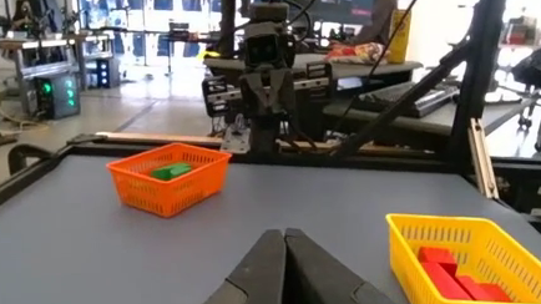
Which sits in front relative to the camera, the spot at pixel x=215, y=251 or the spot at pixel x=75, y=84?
The spot at pixel x=215, y=251
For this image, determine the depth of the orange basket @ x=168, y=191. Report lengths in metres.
0.499m
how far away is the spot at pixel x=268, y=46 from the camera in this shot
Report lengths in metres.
0.572m
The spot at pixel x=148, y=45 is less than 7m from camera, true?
Yes
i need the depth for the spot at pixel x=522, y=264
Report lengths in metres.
0.370m
